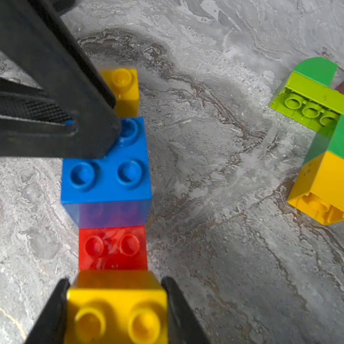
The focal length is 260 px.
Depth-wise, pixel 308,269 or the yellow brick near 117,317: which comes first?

the yellow brick near 117,317

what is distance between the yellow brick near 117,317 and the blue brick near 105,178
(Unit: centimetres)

4.0 centimetres

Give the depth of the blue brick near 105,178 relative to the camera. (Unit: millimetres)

86 millimetres

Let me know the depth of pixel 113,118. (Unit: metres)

0.080 metres

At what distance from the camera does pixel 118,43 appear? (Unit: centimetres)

27.9 centimetres

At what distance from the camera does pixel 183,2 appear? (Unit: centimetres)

31.5 centimetres

